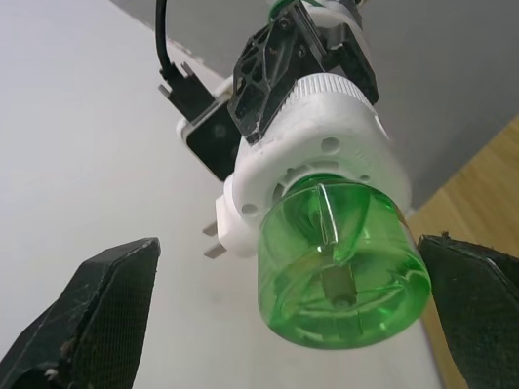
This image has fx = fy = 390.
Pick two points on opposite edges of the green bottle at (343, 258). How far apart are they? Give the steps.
Physical size ≈ 4.7 cm
Edges: (342, 178), (345, 348)
Size in the image = √((345 − 342)² + (348 − 178)²) = 170 px
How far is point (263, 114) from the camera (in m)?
0.12
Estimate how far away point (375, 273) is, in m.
0.10
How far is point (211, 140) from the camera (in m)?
0.22
